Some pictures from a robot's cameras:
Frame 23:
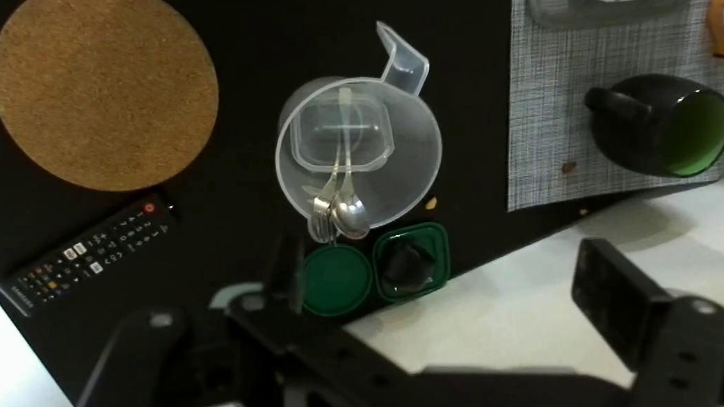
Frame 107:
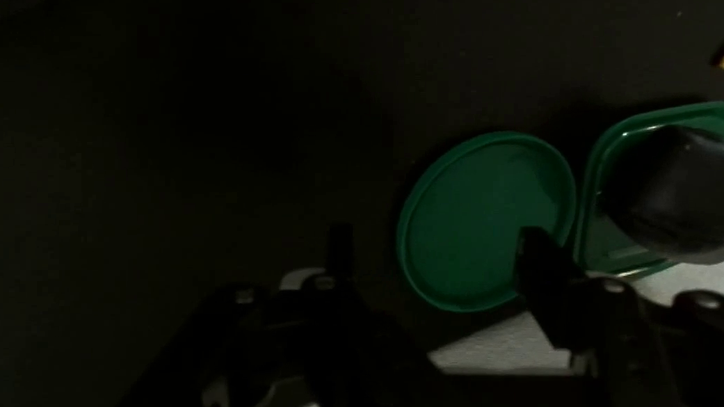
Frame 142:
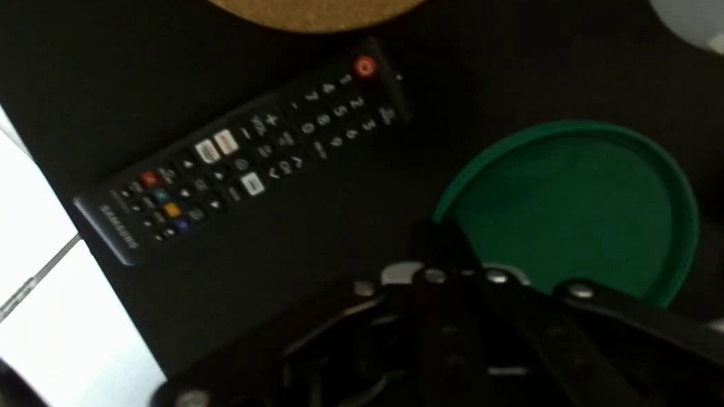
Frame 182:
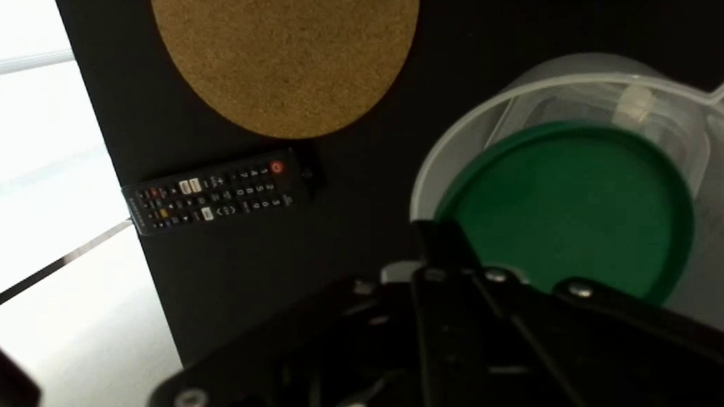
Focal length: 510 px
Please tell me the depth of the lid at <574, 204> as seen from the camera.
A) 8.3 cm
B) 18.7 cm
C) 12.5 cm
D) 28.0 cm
B
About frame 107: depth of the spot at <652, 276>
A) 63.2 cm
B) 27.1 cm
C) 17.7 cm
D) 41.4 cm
B
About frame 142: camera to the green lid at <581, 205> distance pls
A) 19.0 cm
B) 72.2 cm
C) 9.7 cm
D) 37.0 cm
A
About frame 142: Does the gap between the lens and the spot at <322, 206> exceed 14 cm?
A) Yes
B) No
A
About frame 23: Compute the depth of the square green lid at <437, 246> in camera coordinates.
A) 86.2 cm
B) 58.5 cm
B
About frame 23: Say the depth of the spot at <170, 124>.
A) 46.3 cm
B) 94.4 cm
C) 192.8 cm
A
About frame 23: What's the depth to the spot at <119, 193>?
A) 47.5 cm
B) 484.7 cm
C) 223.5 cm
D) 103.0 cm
A
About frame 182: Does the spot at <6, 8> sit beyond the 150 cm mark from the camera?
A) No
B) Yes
A
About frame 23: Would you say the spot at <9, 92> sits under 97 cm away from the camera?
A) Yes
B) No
A
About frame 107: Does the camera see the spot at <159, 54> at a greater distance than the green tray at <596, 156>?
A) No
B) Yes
A
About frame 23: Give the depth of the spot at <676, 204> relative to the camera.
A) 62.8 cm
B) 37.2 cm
A
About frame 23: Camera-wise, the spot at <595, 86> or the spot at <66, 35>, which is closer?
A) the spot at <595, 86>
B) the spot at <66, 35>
B
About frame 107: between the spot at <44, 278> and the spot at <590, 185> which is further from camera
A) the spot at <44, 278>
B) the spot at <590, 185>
B
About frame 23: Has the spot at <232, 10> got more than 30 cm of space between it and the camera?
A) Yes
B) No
A
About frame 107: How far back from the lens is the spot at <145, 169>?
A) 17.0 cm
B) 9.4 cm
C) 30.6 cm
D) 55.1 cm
A
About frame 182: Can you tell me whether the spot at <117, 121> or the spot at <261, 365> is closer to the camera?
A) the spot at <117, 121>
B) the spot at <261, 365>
B
